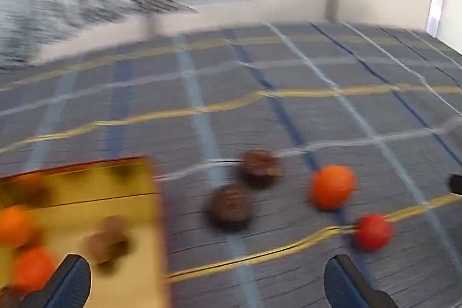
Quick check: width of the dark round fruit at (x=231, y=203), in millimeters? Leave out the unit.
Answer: 38
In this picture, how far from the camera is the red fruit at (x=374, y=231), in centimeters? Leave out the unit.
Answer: 22.8
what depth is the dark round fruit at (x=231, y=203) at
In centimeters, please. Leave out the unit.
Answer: 25.9
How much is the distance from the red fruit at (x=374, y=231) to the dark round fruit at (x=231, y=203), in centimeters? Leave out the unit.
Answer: 12.1
